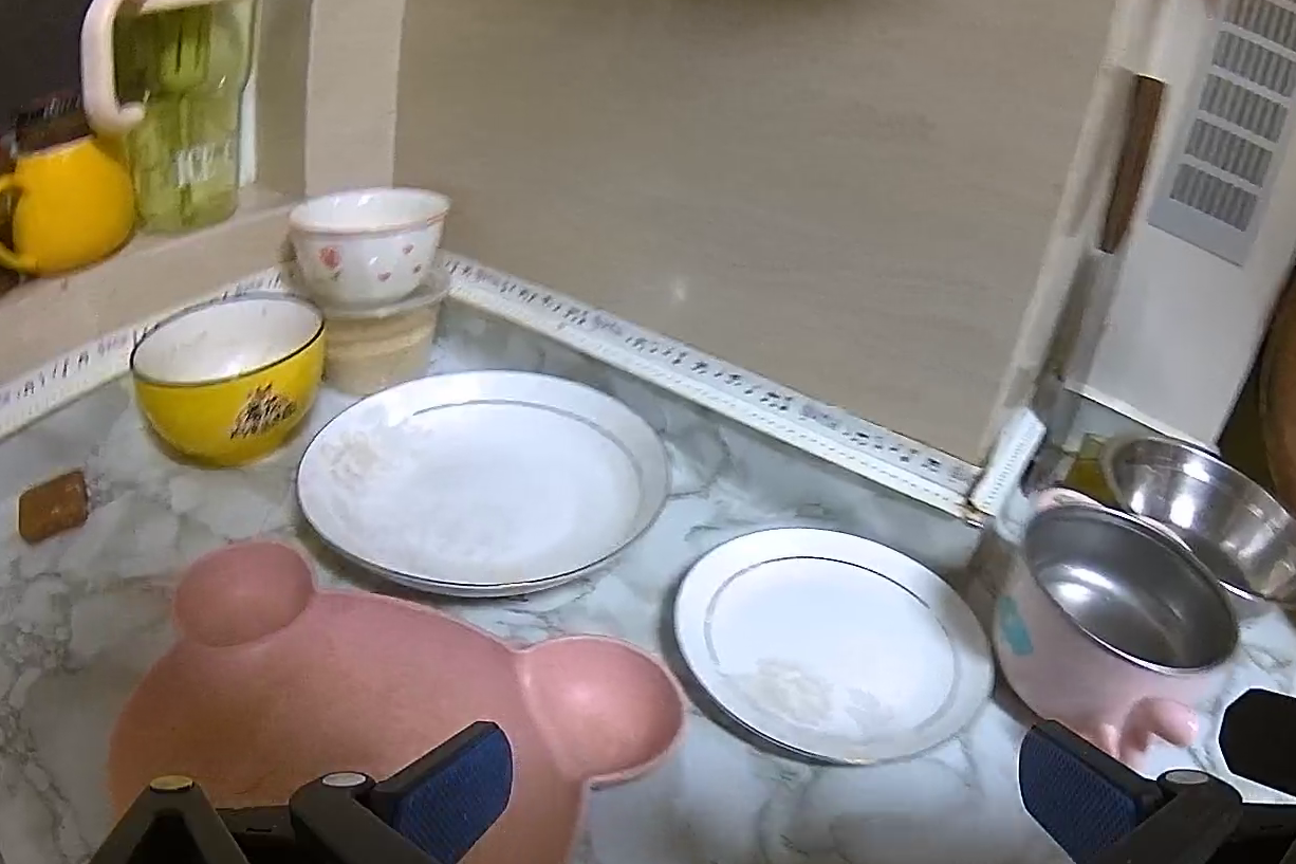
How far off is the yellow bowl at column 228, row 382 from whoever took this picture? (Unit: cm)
34.9 centimeters from the camera.
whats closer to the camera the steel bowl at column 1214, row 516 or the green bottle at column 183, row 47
Going with the green bottle.
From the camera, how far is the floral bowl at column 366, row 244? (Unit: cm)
Its depth is about 41.6 centimeters.
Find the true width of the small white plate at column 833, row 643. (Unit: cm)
Close to 15.7 centimeters.
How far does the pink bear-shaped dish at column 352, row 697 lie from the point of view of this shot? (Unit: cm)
Roughly 30.0 centimeters.
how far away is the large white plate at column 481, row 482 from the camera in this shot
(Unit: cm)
It's roughly 43.9 centimeters from the lens.
